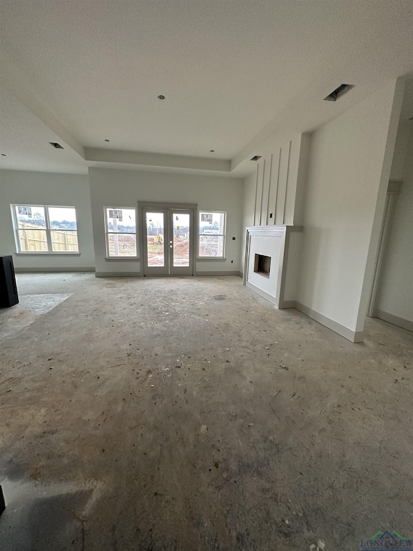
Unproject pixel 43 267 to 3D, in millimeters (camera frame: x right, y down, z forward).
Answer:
(-5278, -251, 7016)

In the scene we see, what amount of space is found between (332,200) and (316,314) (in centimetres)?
185

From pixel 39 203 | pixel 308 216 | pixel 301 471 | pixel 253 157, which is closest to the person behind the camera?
pixel 301 471

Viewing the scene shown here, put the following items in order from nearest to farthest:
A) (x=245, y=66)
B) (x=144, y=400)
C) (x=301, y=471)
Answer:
1. (x=301, y=471)
2. (x=144, y=400)
3. (x=245, y=66)

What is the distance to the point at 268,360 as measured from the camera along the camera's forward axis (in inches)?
96.9

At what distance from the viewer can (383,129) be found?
8.32 ft

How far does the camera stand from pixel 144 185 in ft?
20.6

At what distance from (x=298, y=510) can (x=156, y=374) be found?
1.47 m

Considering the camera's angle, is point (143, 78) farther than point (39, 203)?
No

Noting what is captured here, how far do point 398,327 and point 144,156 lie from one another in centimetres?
648

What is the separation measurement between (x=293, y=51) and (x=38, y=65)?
119 inches

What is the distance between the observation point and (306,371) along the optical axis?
2.29 metres

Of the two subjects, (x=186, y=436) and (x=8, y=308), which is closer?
(x=186, y=436)

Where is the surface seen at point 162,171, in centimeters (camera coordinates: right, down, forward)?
(-125, -298, 620)

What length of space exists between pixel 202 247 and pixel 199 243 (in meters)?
0.20

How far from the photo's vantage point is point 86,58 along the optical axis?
2.55m

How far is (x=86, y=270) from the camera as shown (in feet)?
23.9

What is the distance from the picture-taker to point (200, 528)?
1044 millimetres

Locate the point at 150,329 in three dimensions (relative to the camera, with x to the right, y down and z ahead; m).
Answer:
(-0.83, 0.79, 3.18)

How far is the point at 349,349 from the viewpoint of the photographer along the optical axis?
2.76m

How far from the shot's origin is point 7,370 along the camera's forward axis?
2205 mm

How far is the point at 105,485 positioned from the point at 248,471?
2.71ft

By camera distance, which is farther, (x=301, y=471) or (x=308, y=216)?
(x=308, y=216)
